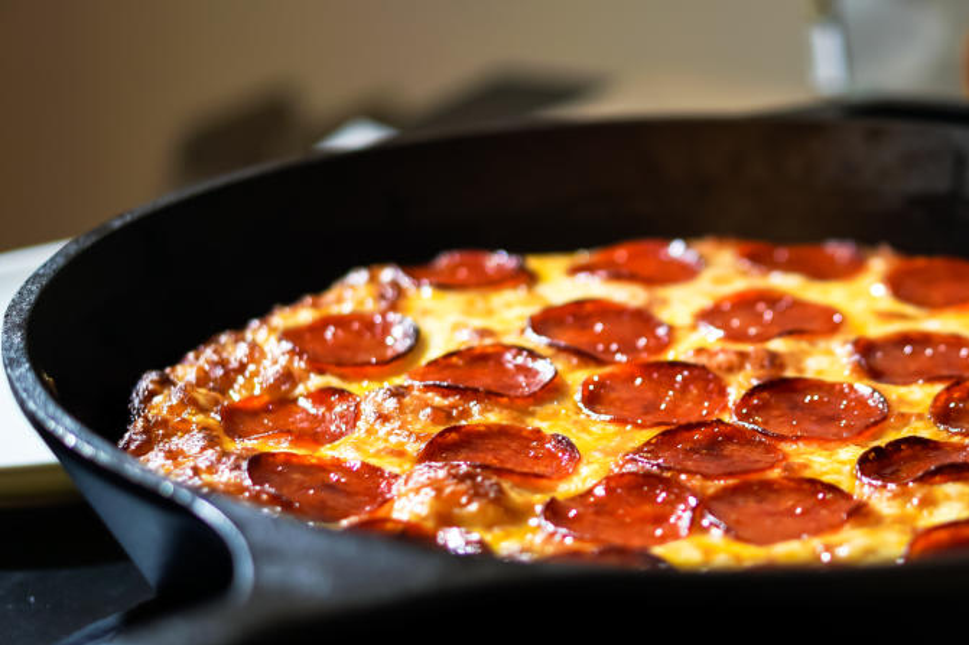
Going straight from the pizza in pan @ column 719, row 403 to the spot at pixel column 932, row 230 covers 114mm.
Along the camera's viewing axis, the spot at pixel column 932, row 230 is 577mm out.
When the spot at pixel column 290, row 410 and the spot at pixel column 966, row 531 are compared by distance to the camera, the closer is the spot at pixel column 966, row 531.
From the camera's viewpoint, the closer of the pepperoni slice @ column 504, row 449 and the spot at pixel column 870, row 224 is the pepperoni slice @ column 504, row 449.
